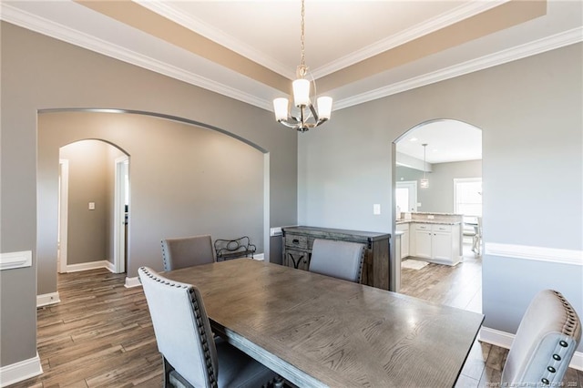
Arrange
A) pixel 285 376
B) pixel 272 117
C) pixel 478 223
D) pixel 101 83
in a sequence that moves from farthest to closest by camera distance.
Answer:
1. pixel 478 223
2. pixel 272 117
3. pixel 101 83
4. pixel 285 376

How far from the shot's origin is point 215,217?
17.2 ft

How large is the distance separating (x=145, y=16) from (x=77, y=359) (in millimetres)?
2933

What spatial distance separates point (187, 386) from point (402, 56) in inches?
122

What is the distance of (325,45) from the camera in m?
2.78

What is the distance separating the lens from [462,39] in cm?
230

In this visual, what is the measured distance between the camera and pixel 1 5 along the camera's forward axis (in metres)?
1.87

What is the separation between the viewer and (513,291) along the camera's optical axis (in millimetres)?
2449

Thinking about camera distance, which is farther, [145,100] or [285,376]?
[145,100]

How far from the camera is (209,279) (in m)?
2.03

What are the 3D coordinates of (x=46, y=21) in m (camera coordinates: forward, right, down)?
(2.03, -1.84, -1.30)

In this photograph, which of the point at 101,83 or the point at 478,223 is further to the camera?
the point at 478,223

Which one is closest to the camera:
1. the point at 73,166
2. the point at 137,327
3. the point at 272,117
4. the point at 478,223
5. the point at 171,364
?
the point at 171,364

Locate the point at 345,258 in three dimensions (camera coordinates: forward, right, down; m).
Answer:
(2.18, 0.44, 0.52)

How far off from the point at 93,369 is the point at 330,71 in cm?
371

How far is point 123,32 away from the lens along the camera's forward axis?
216 centimetres

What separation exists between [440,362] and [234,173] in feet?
16.4

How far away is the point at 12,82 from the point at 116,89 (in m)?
0.66

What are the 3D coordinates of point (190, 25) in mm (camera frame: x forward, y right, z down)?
(2420, -903, -1515)

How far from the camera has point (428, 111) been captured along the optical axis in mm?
2951

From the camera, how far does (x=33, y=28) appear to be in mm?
2020

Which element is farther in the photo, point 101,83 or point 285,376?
point 101,83

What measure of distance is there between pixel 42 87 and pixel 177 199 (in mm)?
2791
